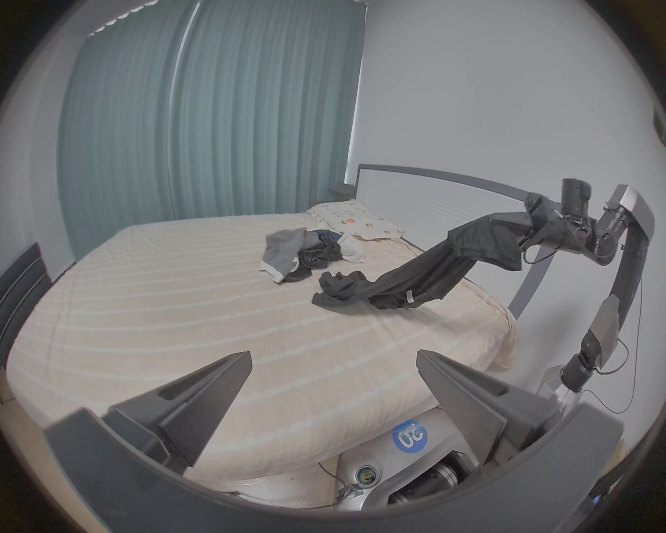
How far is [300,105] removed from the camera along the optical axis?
128.7 centimetres

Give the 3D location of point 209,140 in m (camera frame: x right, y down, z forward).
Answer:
(-1.064, -1.087, 1.167)

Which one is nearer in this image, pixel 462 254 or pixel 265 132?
pixel 462 254

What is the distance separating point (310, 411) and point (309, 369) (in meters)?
0.087

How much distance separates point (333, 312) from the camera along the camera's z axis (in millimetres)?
503

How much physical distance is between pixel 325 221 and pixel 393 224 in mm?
456

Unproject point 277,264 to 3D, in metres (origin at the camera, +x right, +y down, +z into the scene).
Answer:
(-0.191, -0.005, 0.610)

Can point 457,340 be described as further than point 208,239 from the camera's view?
No

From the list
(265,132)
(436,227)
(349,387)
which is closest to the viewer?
(349,387)

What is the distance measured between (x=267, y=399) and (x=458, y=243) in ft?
1.457

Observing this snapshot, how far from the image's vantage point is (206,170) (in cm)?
128.6

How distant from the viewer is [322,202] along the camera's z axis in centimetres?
184.4

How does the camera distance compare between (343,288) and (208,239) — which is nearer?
(343,288)

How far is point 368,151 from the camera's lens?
1.346 m

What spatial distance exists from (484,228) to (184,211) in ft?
6.735

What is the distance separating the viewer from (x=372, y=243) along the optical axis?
1002mm

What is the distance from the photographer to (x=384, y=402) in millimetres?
294

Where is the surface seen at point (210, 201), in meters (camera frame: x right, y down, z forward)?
(-1.143, -0.608, 1.429)

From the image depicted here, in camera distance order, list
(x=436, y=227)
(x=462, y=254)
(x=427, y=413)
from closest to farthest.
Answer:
1. (x=462, y=254)
2. (x=427, y=413)
3. (x=436, y=227)

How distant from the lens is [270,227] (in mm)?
1092

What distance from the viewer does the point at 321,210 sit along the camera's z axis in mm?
1338

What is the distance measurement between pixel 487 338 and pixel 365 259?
0.573 m

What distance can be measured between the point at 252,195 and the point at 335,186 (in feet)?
2.831
